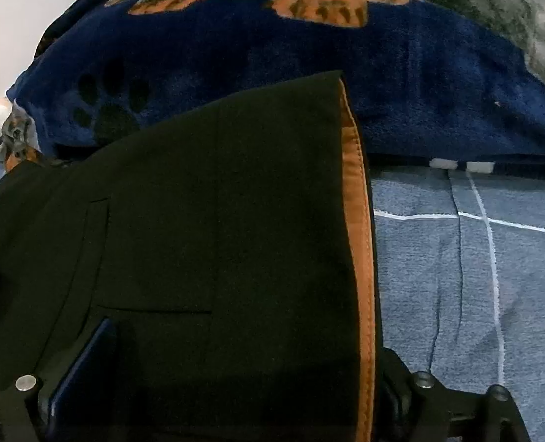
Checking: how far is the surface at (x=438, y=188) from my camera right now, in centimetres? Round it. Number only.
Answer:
16
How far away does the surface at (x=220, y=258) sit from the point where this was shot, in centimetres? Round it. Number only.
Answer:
10
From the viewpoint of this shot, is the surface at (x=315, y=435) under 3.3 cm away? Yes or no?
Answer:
No.
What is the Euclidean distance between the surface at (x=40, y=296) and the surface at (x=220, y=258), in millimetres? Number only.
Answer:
104
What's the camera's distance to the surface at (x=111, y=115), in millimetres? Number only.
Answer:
177
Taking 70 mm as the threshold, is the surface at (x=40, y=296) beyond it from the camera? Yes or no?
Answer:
Yes.
